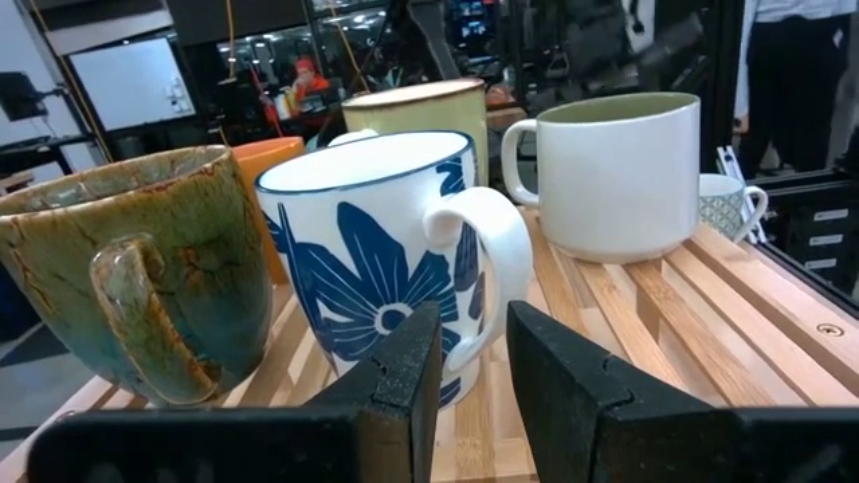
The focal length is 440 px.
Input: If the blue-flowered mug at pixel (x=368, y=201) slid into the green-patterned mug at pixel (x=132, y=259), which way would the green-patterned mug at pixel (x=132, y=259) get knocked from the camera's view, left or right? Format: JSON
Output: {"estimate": "left"}
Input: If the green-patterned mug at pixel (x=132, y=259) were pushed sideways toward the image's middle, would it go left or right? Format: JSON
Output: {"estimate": "right"}
